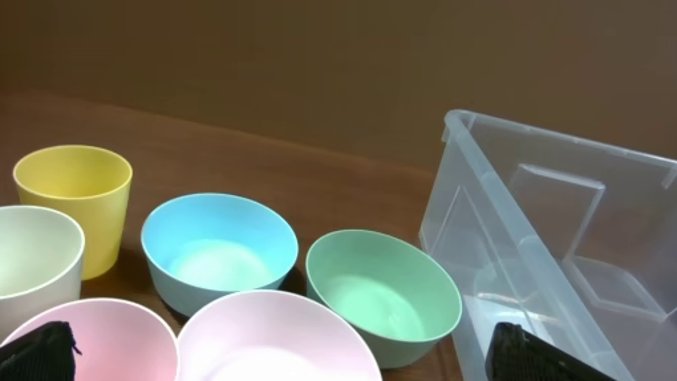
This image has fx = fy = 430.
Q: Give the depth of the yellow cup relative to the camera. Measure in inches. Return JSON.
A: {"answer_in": 13.2}
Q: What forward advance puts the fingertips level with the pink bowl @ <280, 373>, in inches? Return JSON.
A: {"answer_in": 5.0}
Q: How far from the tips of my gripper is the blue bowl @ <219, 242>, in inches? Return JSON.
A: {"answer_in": 11.8}
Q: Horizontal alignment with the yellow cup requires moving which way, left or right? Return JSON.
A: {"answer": "left"}
